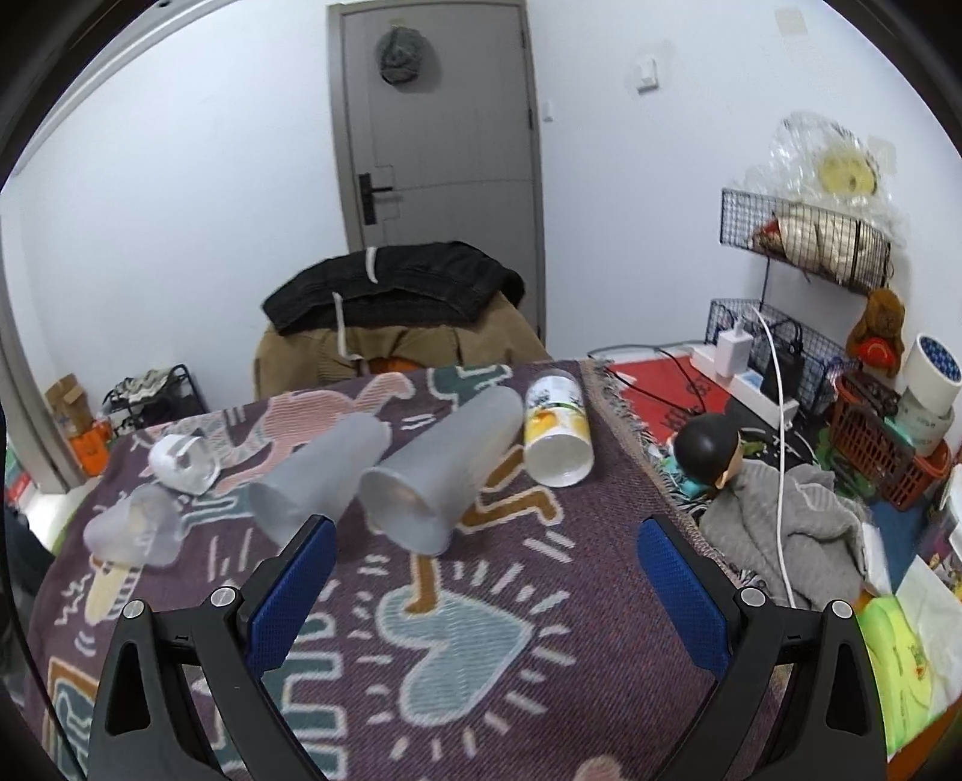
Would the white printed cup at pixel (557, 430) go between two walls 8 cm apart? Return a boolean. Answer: True
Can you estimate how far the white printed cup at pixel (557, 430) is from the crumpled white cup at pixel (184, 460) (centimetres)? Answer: ~41.1 cm
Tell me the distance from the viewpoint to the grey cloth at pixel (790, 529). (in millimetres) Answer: ~209 mm
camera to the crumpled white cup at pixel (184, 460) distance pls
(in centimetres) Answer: ~32.1 cm
